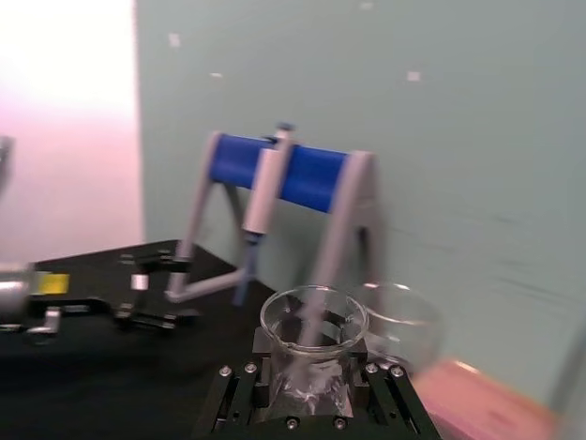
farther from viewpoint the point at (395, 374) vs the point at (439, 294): point at (439, 294)
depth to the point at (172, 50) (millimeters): 824
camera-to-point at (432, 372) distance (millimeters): 387
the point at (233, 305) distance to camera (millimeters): 598
